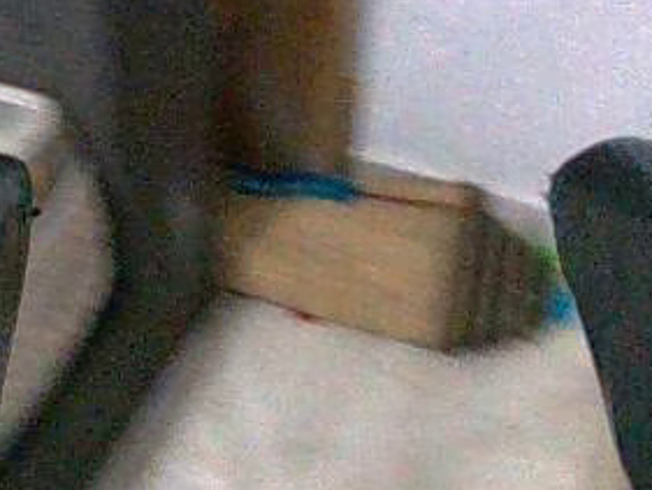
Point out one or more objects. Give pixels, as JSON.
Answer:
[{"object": "brown cardboard box", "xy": [351, 245]}]

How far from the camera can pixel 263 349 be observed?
1.039 metres

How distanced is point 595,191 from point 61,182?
2.292ft

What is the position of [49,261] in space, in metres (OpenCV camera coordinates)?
(-0.222, 0.013, 0.748)

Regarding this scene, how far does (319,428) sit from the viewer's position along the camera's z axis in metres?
0.975

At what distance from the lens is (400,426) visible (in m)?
0.985

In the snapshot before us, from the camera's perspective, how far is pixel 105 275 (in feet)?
2.738

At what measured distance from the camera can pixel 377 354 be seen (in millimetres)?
1050

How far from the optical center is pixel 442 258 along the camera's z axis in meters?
1.061

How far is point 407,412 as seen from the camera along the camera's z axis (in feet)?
3.273

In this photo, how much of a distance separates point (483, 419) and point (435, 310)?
0.393 feet

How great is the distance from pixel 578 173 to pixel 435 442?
89.4 centimetres

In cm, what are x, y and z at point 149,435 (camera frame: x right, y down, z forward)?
(-17.6, 18.6, 95.3)

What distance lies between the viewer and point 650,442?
92 millimetres

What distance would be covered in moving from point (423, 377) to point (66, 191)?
1.484 ft
